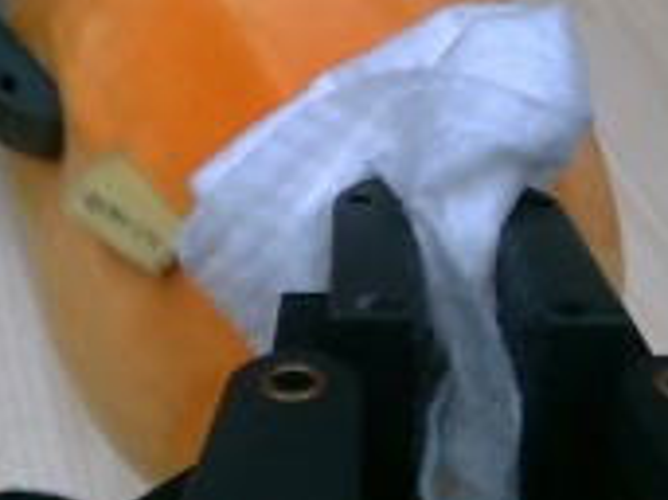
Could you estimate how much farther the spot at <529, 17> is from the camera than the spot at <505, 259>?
Around 25 millimetres
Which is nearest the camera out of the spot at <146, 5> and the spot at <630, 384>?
The spot at <630, 384>
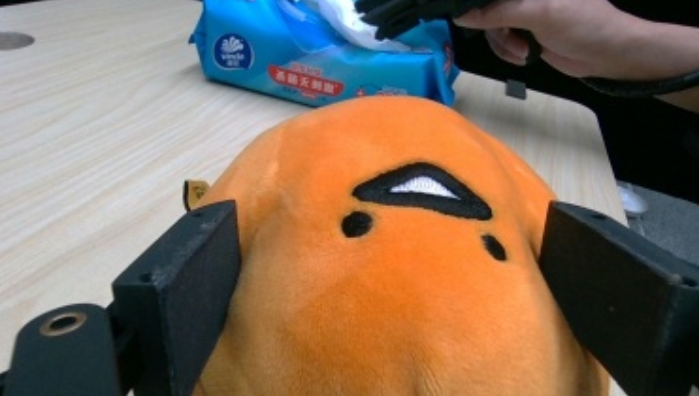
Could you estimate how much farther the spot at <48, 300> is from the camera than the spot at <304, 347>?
Around 90 millimetres
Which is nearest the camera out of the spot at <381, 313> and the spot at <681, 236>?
The spot at <381, 313>
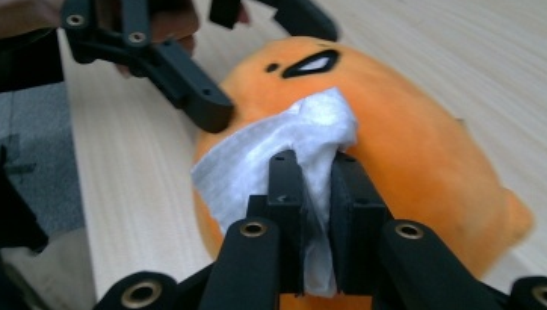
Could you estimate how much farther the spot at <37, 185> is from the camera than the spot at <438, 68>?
Around 845 millimetres
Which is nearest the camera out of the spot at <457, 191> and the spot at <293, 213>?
The spot at <293, 213>
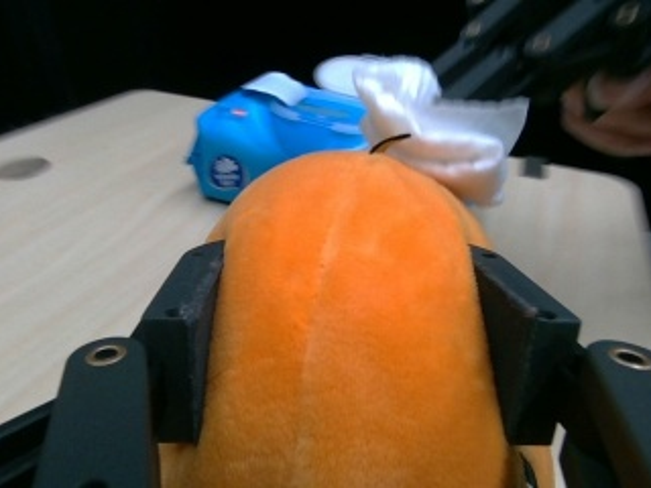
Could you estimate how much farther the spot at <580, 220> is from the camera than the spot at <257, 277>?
Around 278 millimetres
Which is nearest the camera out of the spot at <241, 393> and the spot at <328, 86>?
The spot at <241, 393>
